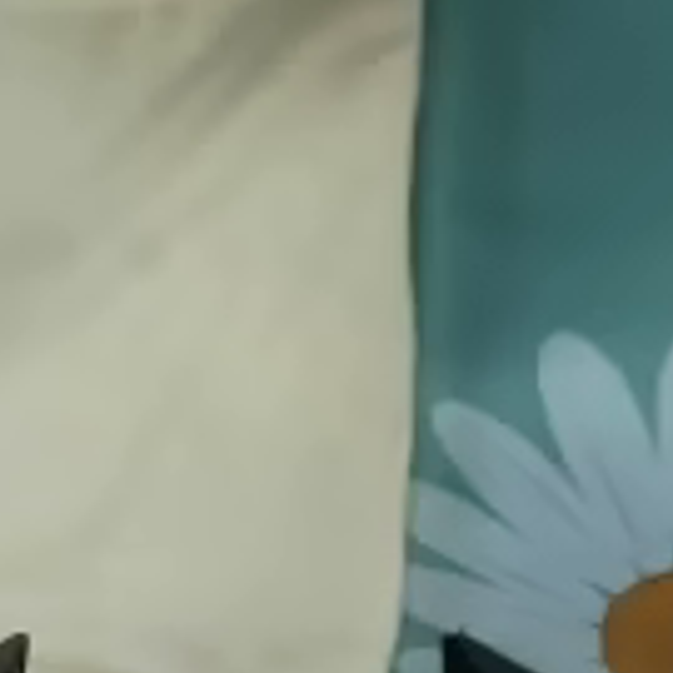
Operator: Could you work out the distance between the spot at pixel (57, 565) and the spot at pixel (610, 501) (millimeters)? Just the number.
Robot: 123
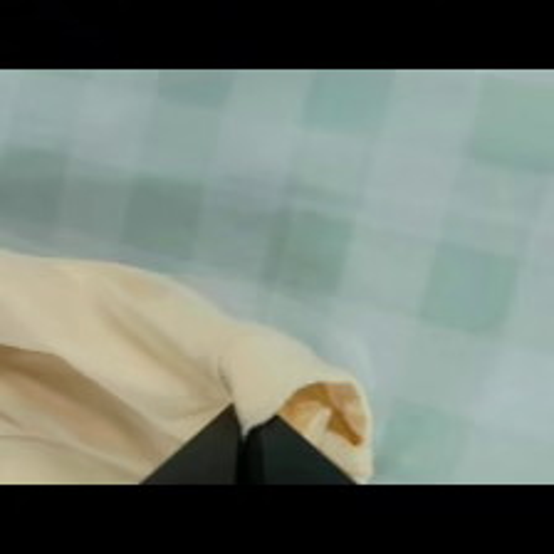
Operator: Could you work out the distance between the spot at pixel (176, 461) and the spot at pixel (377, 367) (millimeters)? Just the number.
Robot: 159
